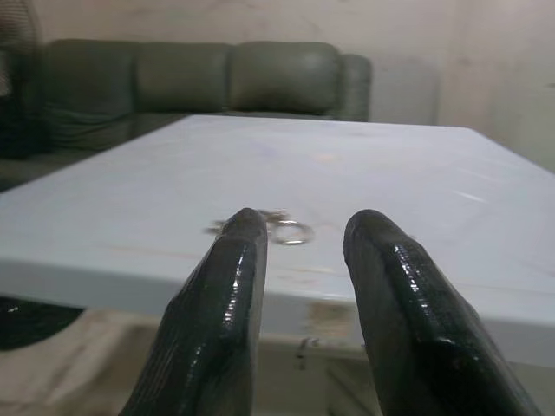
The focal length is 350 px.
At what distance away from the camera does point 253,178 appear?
1.663 feet

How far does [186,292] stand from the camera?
0.065 meters

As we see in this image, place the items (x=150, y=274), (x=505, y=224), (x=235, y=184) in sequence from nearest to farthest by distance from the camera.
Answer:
(x=150, y=274) → (x=505, y=224) → (x=235, y=184)

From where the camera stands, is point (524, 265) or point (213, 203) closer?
point (524, 265)

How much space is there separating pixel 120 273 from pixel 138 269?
0.021 meters

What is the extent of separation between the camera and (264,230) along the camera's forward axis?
8.9 cm

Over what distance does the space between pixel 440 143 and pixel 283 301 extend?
2.421ft

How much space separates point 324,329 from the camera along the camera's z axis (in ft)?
0.800

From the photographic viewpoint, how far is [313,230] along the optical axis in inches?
14.33

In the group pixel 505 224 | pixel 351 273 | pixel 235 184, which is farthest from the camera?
pixel 235 184

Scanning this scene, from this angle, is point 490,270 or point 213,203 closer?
point 490,270

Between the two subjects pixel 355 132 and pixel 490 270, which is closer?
pixel 490 270

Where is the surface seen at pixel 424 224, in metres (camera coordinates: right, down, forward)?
(0.160, 0.022, 0.385)

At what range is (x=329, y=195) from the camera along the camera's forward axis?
17.94 inches

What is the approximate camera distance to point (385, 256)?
0.237 feet

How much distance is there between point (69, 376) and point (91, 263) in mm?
914

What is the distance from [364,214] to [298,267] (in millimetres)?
205

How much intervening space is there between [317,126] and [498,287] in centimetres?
68.7

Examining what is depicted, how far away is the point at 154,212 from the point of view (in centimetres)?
39.2

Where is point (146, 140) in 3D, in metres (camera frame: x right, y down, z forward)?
(-0.299, -0.146, 0.811)

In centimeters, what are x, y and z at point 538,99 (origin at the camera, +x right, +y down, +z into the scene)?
(68.3, -27.5, 92.2)

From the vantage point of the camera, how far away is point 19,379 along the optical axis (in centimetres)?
98.4

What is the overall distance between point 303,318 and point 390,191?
285 millimetres
